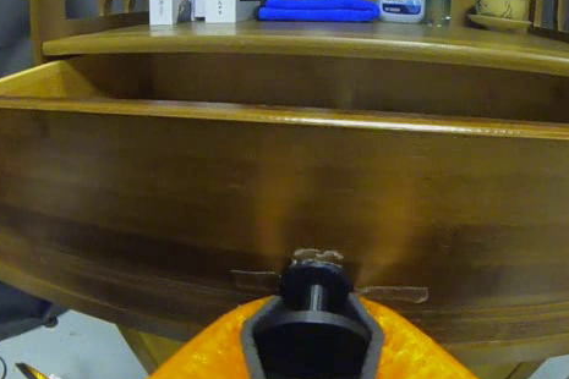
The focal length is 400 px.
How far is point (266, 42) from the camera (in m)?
0.261
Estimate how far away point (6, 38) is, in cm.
61.7
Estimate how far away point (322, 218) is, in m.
0.123
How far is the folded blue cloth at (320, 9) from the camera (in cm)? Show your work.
Real size ≈ 13.5 cm
Edges: (258, 9), (381, 10)
Apparent size = √((381 - 258)² + (10 - 9)²) = 123 px
Depth = focal length × real size / apparent size = 400 × 13.5 / 123 = 43.9 cm
